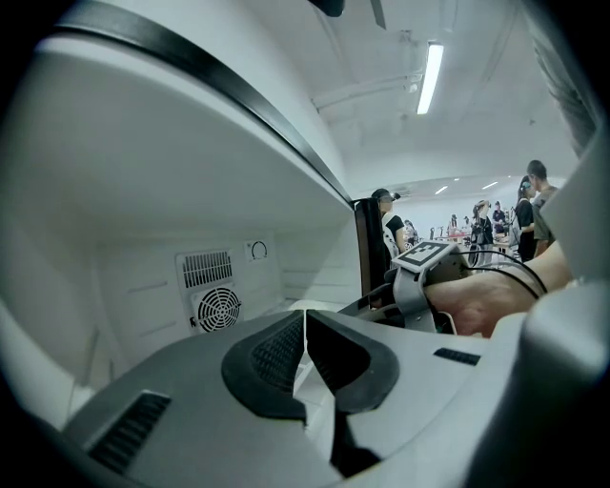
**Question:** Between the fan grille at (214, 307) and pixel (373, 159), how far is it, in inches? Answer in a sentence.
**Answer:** The 3D distance between pixel (373, 159) and the fan grille at (214, 307) comes to 137.0 inches.

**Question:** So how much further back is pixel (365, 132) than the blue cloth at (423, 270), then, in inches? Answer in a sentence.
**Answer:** I'd need a view that shows the blue cloth, and this one doesn't.

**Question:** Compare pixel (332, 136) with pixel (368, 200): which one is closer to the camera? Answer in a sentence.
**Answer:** Weighing pixel (332, 136) against pixel (368, 200) for camera distance, the nearer is pixel (368, 200).

